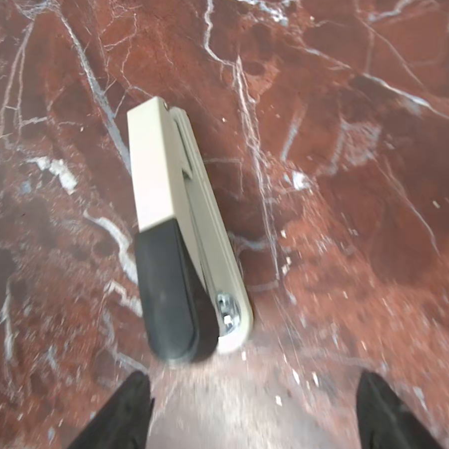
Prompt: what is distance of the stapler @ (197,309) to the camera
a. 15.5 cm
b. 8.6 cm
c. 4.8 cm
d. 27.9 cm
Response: a. 15.5 cm

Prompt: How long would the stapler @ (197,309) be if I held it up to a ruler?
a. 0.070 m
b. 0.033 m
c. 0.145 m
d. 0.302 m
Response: c. 0.145 m

